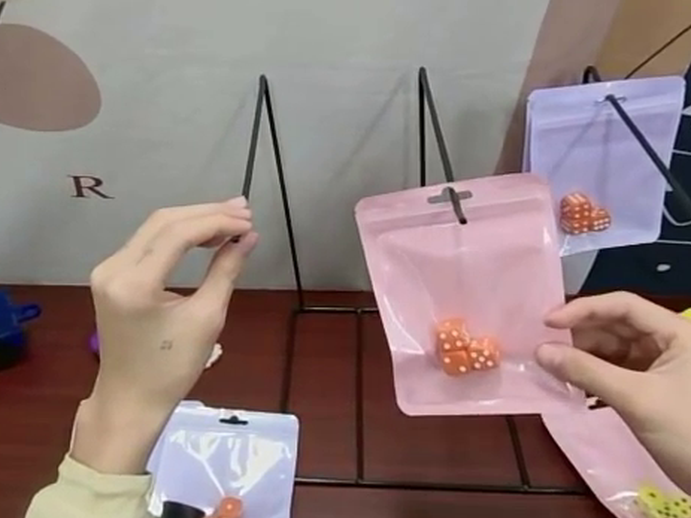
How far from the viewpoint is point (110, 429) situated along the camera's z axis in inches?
13.89

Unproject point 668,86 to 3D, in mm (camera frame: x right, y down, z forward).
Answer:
(217, -130, 486)

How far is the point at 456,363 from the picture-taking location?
0.40 m

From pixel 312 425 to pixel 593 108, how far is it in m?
0.35

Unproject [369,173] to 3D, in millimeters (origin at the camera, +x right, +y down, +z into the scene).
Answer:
(20, -83, 616)

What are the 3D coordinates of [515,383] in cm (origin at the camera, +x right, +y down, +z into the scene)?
(9.4, 7.7, 40.9)

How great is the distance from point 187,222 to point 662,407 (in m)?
0.25

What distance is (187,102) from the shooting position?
1.892 feet

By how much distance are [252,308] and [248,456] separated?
0.647 feet

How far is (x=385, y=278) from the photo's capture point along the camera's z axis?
41.0 centimetres

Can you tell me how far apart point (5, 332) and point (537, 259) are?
0.48m

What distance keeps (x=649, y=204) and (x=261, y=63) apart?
0.32 metres

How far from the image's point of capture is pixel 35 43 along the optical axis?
21.42 inches

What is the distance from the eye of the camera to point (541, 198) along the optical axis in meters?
0.38

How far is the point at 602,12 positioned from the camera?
0.52m

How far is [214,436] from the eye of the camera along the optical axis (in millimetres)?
560

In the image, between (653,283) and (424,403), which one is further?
(653,283)

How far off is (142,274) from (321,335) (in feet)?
1.19

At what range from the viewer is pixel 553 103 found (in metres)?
0.48
